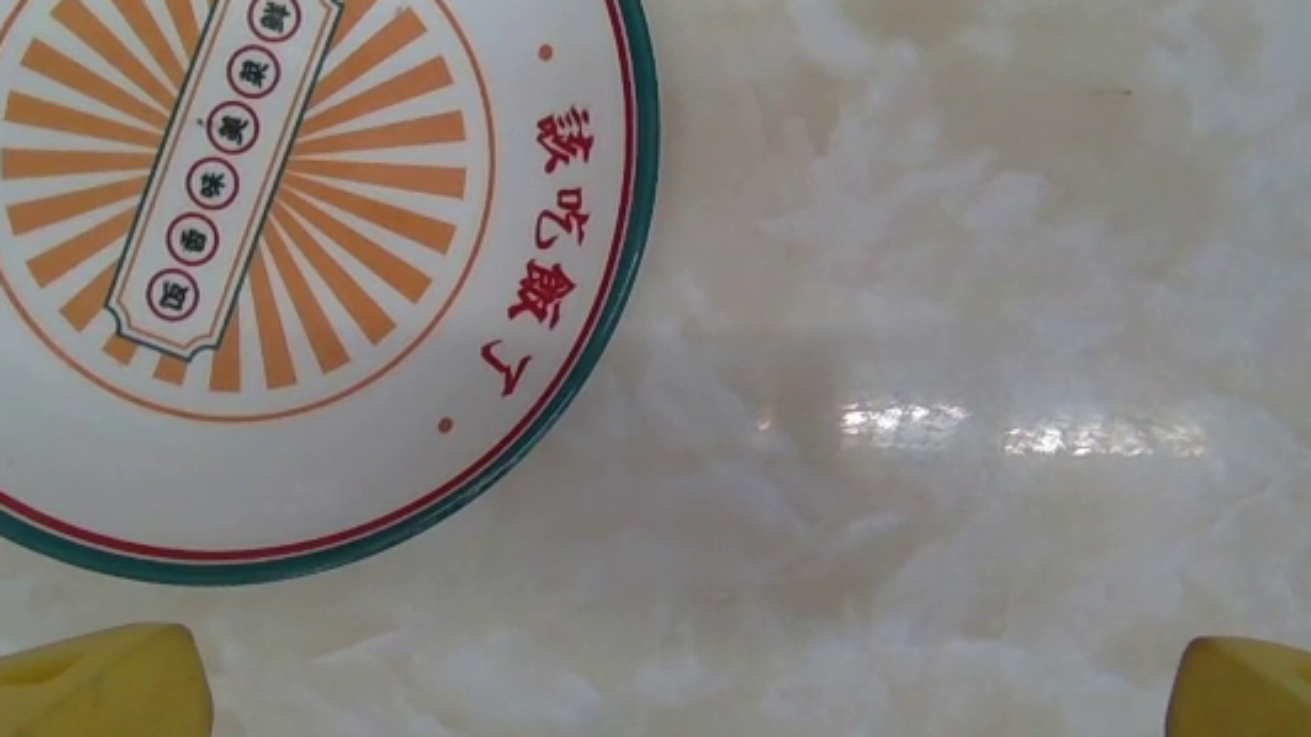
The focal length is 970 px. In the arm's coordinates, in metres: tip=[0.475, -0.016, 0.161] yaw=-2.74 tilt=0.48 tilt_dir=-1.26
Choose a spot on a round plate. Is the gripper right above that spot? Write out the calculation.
Round plate: at (227, 149)
Spot straight below the gripper: (659, 479)
Offset right in the image ≈ -0.105 m
Offset up in the image ≈ 0.079 m
Image right, in the arm's axes = (cos(yaw), sin(yaw)) = (cos(-2.74), sin(-2.74)) = (-0.920, -0.391)
Image up, in the arm's axes = (-sin(yaw), cos(yaw)) = (0.391, -0.920)
Move = offset right × image right + offset up × image up = -0.105 × (-0.920, -0.391) + 0.079 × (0.391, -0.920) = (0.127, -0.032) m
Target = tip + move = (0.475, -0.016) + (0.127, -0.032) = (0.602, -0.048) m
Length of the move = √(0.127² + (-0.032)²) = 0.131 m
Lined up (within 0.02 m)? 0.131 ≥ 0.02, so no
